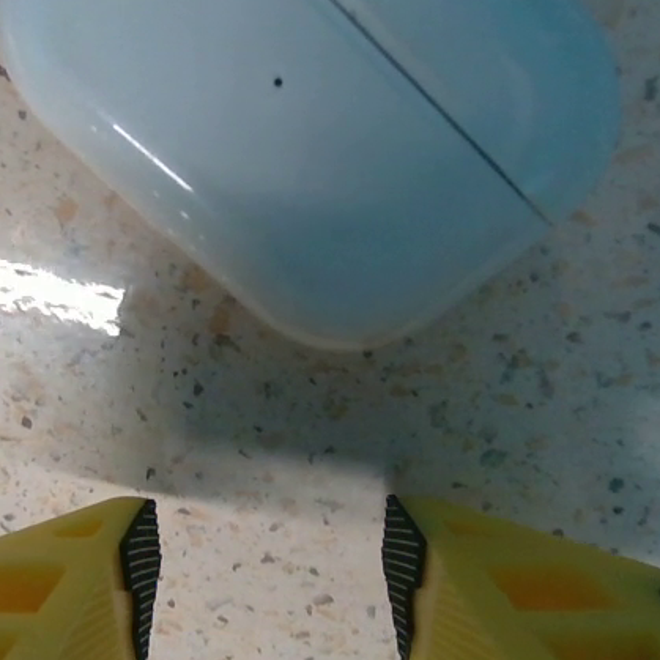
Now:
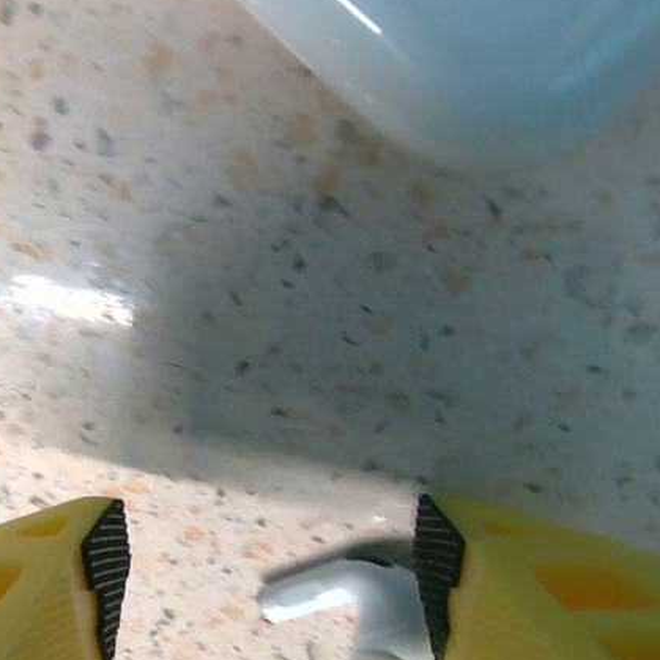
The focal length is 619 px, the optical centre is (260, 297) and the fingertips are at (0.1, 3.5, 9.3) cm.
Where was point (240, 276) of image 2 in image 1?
[145, 397]
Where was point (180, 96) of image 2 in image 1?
[85, 242]
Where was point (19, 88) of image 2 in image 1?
out of view
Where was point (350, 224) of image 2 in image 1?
[243, 358]
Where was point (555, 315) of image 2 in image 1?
[424, 442]
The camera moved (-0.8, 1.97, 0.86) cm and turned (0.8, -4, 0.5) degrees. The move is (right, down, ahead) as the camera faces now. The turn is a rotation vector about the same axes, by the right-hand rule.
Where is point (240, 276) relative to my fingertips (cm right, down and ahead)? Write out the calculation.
Match in image 1: (145, 397)
Lens distortion: small
With the camera's turn undone = (145, 397) rotated by (-0.8, 4, -0.5) degrees = (190, 406)
Parallax in y = 406 - 276 = 130 px
Pixels from centre = 406 - 297 = 109 px
Depth = (focal length * move down - pixels from centre * move ahead) / parallax = (619 * 1.97 - 109 * 0.86) / 130 = (1219.43 - 93.74) / 130 = 1125.69 / 130 = 8.7 cm
Right of the camera = (x - centre x) * depth / focal length = (240 - 260) * 8.7 / 619 = -0.3 cm
Down from the camera = (y - centre y) * depth / focal length = (276 - 297) * 8.7 / 619 = -0.3 cm
From the fingertips = (right, down, depth) - fingertips = (-0.3, -0.3, 8.7) - (0.1, 3.5, 9.3) = (-0.4, -3.8, -0.6) cm
Would the fingertips close on that exact spot? no
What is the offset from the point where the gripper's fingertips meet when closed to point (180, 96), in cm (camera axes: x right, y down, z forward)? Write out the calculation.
Match in image 1: (85, 242)
Lens distortion: small
With the camera's turn undone = (85, 242) rotated by (-0.8, 4, -0.5) degrees = (131, 253)
Parallax in y = 253 - 96 = 157 px
Pixels from centre = 253 - 297 = -44 px
Depth = (focal length * move down - pixels from centre * move ahead) / parallax = (619 * 1.97 - (-44) * 0.86) / 157 = (1219.43 - (-37.84)) / 157 = 1257.27 / 157 = 8.0 cm
Right of the camera = (x - centre x) * depth / focal length = (180 - 260) * 8.0 / 619 = -1.0 cm
Down from the camera = (y - centre y) * depth / focal length = (96 - 297) * 8.0 / 619 = -2.6 cm
From the fingertips = (right, down, depth) - fingertips = (-1.0, -2.6, 8.0) - (0.1, 3.5, 9.3) = (-1.1, -6.1, -1.3) cm
Would the fingertips close on that exact spot? no
